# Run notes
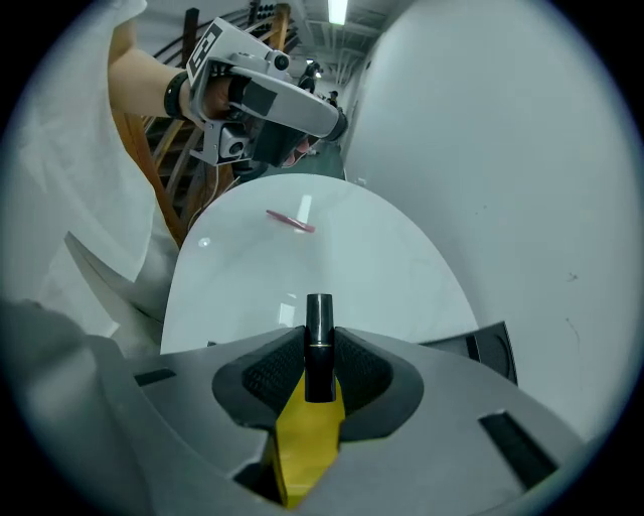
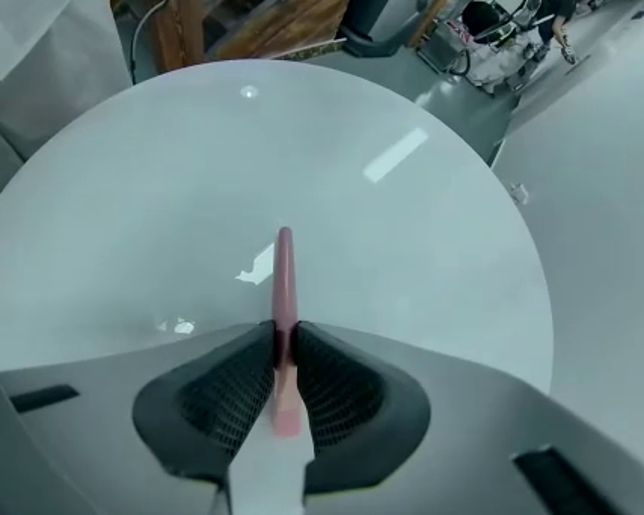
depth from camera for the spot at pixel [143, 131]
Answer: Around 10.0 cm.
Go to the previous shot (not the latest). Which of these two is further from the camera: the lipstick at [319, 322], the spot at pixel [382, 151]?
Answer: The spot at pixel [382, 151].
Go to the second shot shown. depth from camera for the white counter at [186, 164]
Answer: Around 10.8 cm.
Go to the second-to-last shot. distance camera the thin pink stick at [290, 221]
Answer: Around 29.2 cm.
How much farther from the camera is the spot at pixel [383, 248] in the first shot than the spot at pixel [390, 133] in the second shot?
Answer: 13.8 cm.
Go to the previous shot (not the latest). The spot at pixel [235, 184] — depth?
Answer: Around 152.4 cm.
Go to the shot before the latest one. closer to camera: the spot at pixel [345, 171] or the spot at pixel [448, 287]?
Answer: The spot at pixel [448, 287].
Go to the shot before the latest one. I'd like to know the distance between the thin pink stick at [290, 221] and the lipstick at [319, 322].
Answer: Around 22.5 cm.
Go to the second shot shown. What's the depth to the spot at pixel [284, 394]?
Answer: Around 11.9 cm.
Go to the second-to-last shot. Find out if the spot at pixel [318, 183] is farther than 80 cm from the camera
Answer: No.
